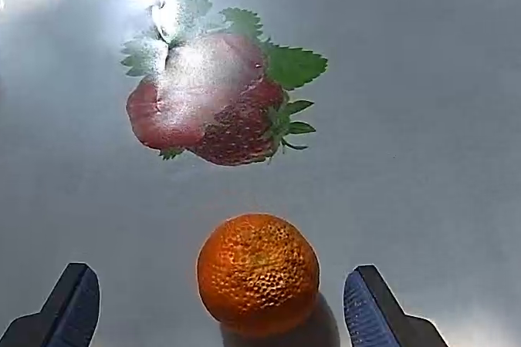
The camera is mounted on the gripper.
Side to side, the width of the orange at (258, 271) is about 1.2 inches.
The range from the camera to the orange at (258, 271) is 4.2 inches.
